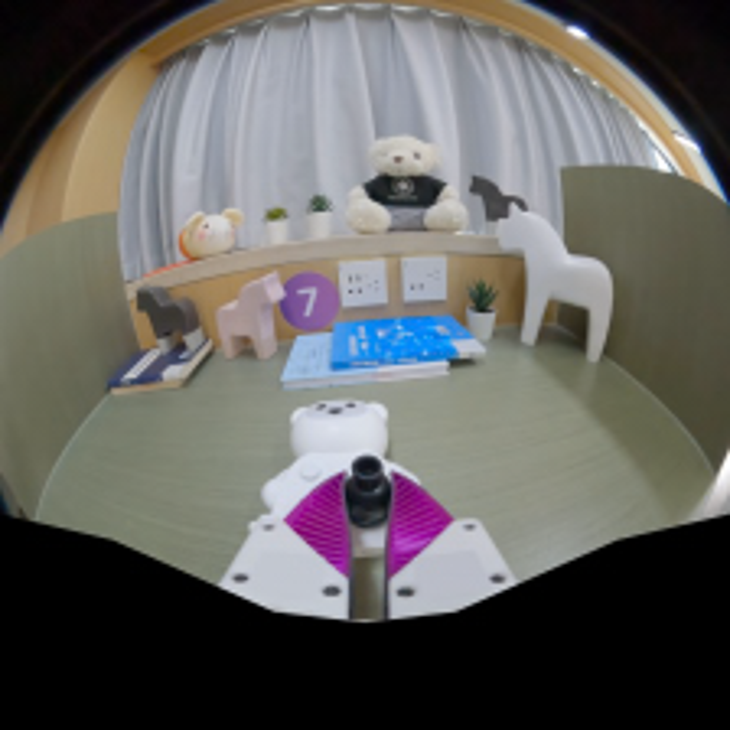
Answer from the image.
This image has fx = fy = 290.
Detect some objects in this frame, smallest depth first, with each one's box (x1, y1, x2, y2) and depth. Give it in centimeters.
- white teddy bear: [261, 401, 388, 515]; 22.5 cm
- white bear figurine: [290, 401, 388, 456]; 22.9 cm
- white horse figurine: [499, 205, 613, 362]; 39.4 cm
- dark blue book: [108, 339, 212, 391]; 42.9 cm
- dark gray horse figurine: [137, 287, 205, 352]; 44.3 cm
- blue book: [280, 332, 450, 391]; 44.7 cm
- pink horse figurine: [215, 274, 287, 358]; 45.5 cm
- blue book: [332, 316, 486, 368]; 45.7 cm
- small potted plant: [466, 280, 499, 342]; 49.0 cm
- white bear figurine: [179, 209, 244, 261]; 49.2 cm
- white teddy bear: [345, 137, 469, 235]; 51.1 cm
- white wall socket: [339, 261, 388, 306]; 51.3 cm
- white wall socket: [401, 257, 446, 303]; 51.5 cm
- dark gray horse figurine: [469, 176, 528, 222]; 52.2 cm
- purple round sign: [280, 270, 339, 332]; 53.1 cm
- small potted plant: [306, 196, 332, 238]; 53.9 cm
- small potted plant: [264, 209, 287, 244]; 56.7 cm

